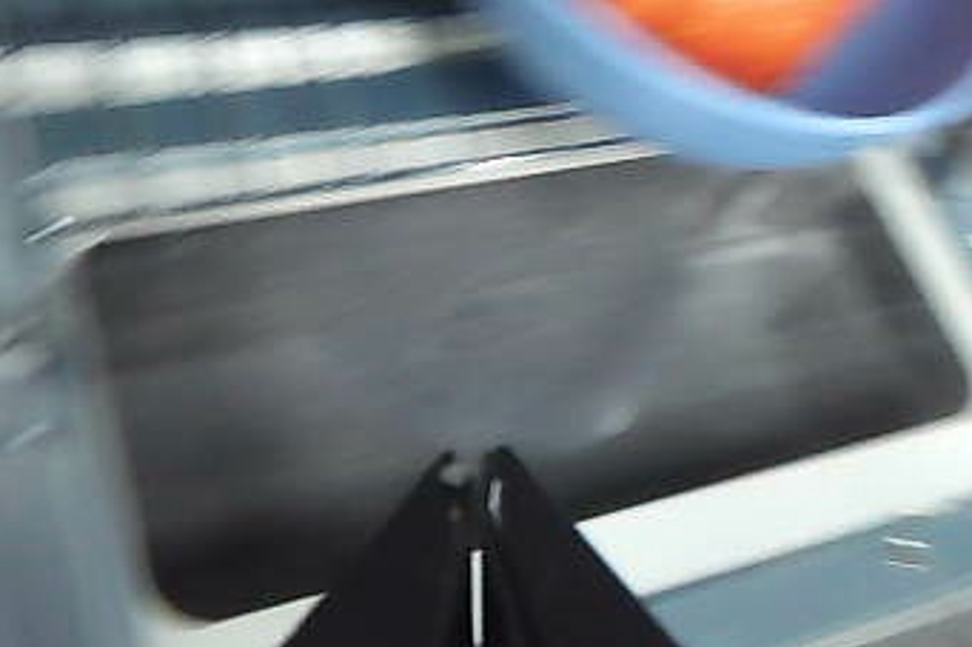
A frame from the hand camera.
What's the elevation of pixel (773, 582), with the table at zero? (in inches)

1.5 in

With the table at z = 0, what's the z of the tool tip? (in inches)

7.6 in

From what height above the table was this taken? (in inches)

12.1 in

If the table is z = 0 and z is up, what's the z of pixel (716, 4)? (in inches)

4.9 in

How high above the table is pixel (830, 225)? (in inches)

0.0 in

